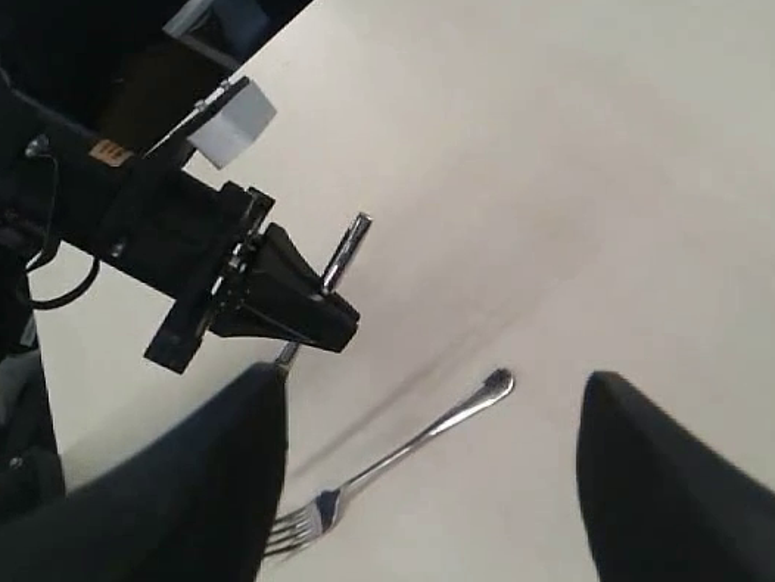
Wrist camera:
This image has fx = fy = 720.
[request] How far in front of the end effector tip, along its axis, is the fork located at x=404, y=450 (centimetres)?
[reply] around 28.1 centimetres
